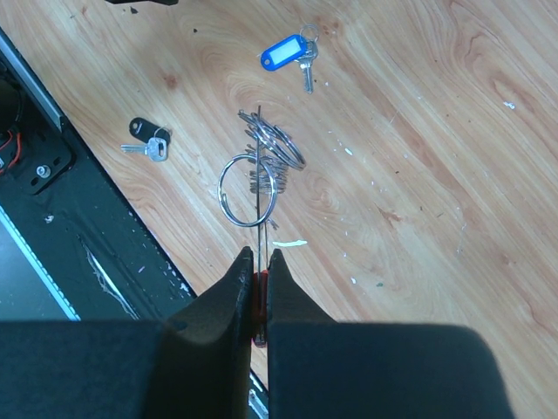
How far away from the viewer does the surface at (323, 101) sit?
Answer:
Approximately 36.9 cm
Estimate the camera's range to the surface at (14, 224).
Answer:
Approximately 41.5 cm
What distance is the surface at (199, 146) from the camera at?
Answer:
Approximately 38.7 cm
